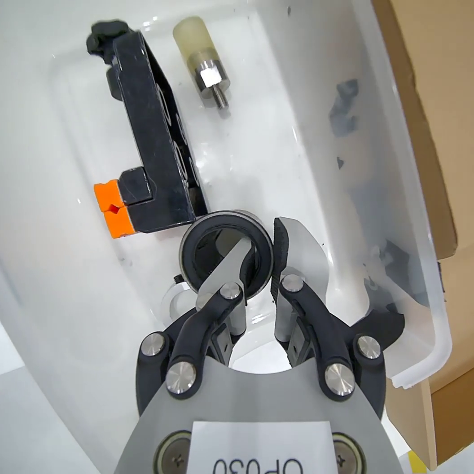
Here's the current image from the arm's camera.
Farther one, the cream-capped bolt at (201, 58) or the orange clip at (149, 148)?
The cream-capped bolt
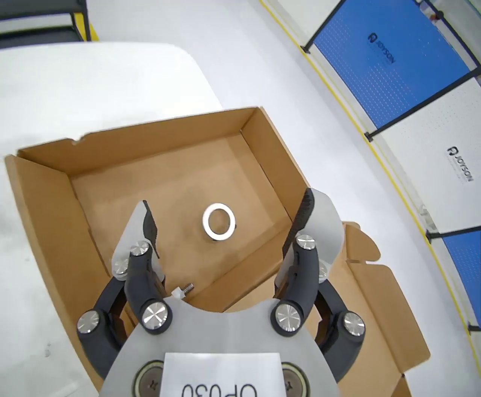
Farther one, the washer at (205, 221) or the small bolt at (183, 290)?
The washer
